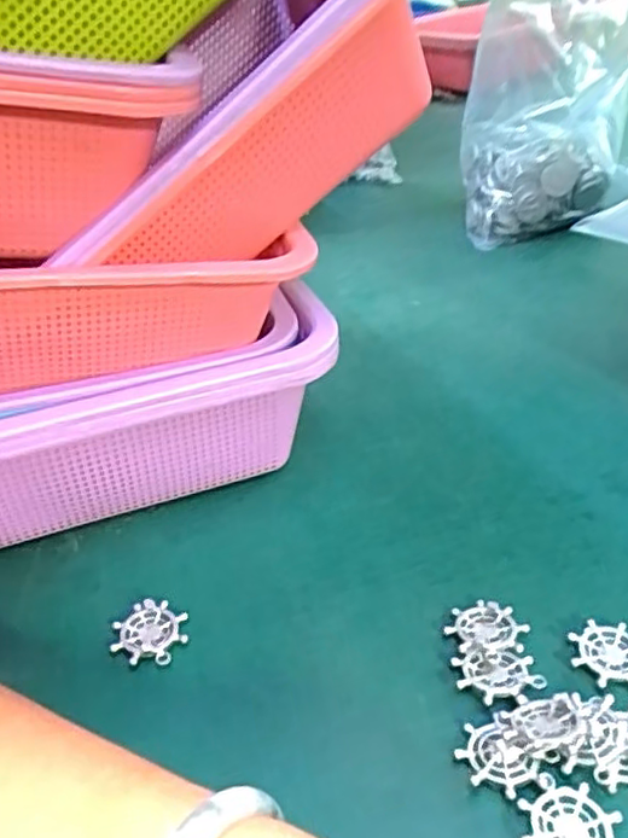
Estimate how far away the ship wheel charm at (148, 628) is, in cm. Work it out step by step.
Edge pixels: (111, 642), (188, 642)
Real size ≈ 3.4 cm
Size in the image = 188 − 111 = 77 px
Focal length ≈ 770 px
Depth = focal length × real size / size in the image = 770 × 3.4 / 77 = 34.0 cm
